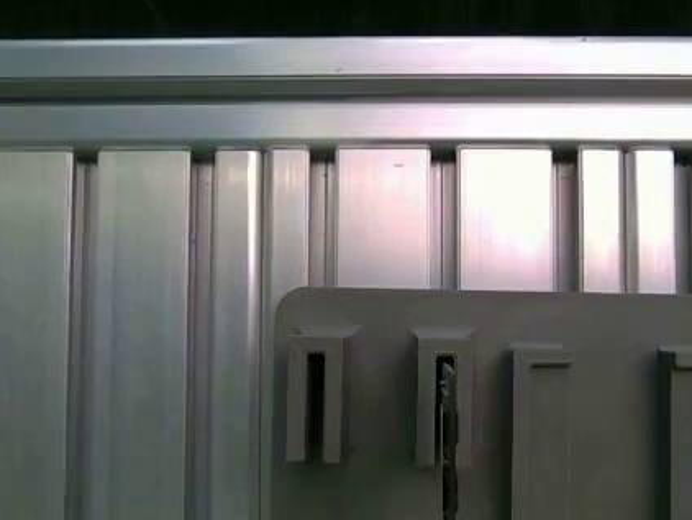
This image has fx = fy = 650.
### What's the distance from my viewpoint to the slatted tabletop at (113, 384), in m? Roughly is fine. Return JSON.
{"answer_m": 0.21}

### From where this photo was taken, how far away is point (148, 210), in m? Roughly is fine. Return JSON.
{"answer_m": 0.21}

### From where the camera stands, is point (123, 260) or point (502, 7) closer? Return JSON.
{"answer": "point (123, 260)"}

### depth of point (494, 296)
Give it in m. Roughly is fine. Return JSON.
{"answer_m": 0.20}

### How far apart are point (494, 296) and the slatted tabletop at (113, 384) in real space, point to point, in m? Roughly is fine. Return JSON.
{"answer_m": 0.12}

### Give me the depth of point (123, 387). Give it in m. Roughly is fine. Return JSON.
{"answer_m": 0.21}

